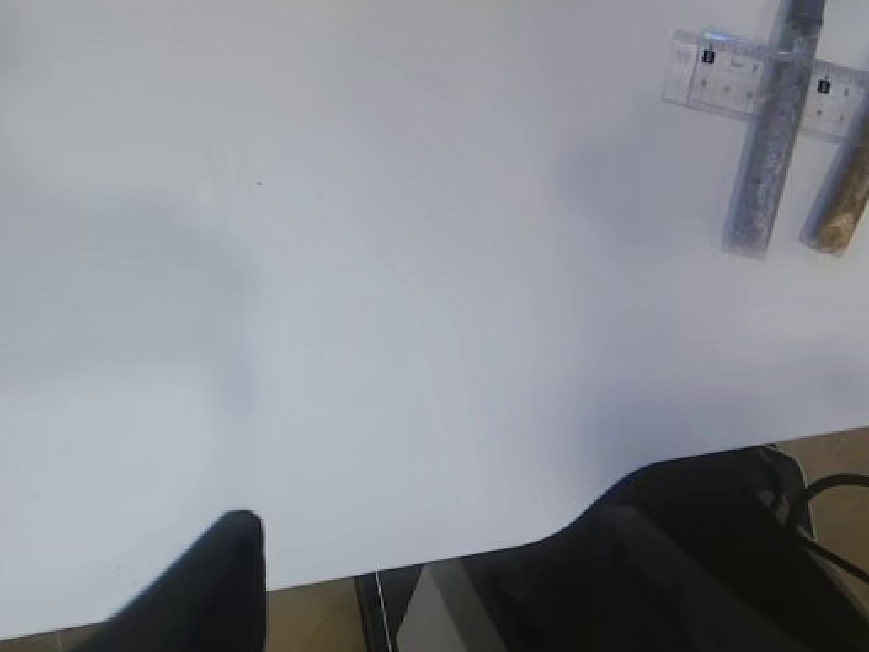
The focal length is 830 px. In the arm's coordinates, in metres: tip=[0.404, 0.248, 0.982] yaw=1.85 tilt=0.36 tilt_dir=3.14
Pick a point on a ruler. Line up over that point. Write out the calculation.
Ruler: pixel (815, 96)
Going straight down, the gripper lands at: (366, 413)
Error right in the image ≈ 0.182 m
Error up in the image ≈ 0.130 m
Image right, in the arm's axes = (cos(yaw), sin(yaw)) = (cos(1.85), sin(1.85)) = (-0.276, 0.961)
Image up, in the arm's axes = (-sin(yaw), cos(yaw)) = (-0.961, -0.276)
Move = error right × image right + error up × image up = 0.182 × (-0.276, 0.961) + 0.130 × (-0.961, -0.276) = (-0.175, 0.139) m
New position = tip + move = (0.404, 0.248) + (-0.175, 0.139) = (0.229, 0.387) m
Distance to move = √((-0.175)² + 0.139²) = 0.223 m
Lined up already (within 0.02 m)? 0.223 ≥ 0.02, so no
